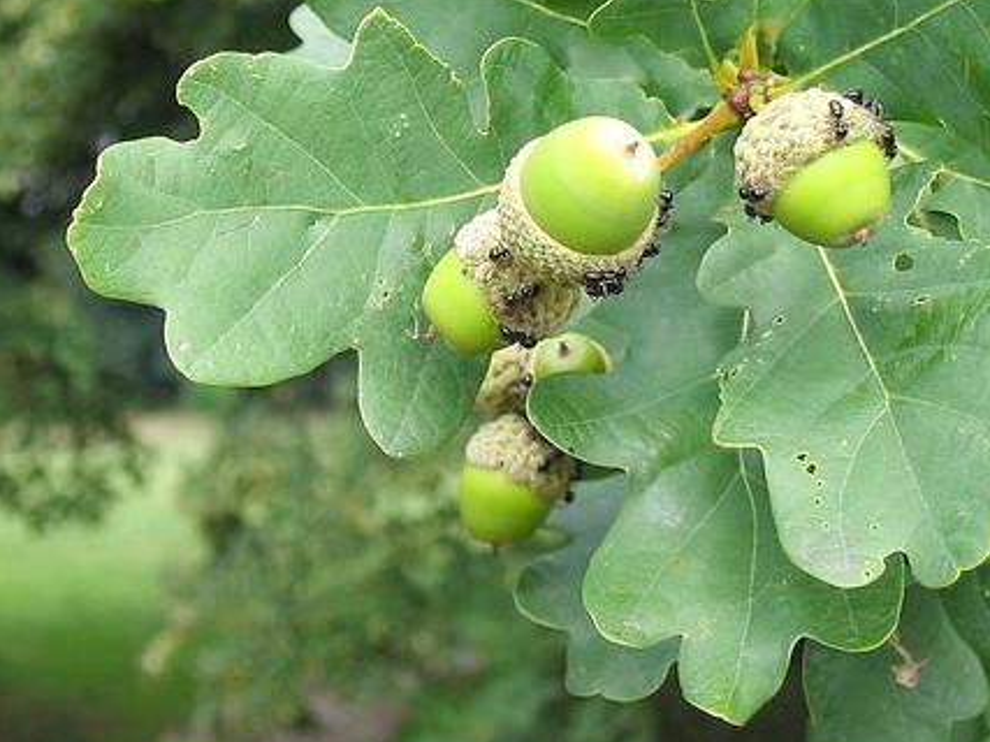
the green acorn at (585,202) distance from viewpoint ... 279 mm
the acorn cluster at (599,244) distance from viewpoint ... 282 mm
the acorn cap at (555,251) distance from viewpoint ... 284 mm
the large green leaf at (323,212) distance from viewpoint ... 311 mm
